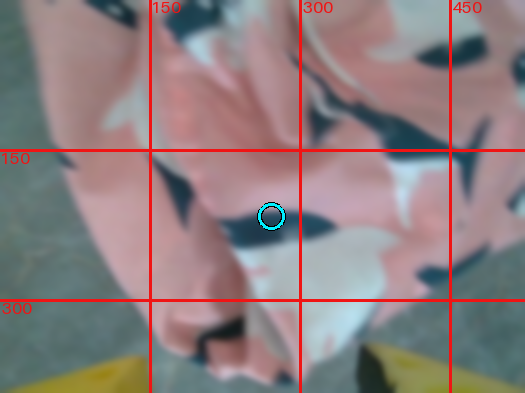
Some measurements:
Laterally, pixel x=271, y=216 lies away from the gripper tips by 0.8 cm right.
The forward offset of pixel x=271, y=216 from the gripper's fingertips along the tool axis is 8.0 cm.
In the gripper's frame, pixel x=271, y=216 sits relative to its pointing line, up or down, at 0.5 cm up.
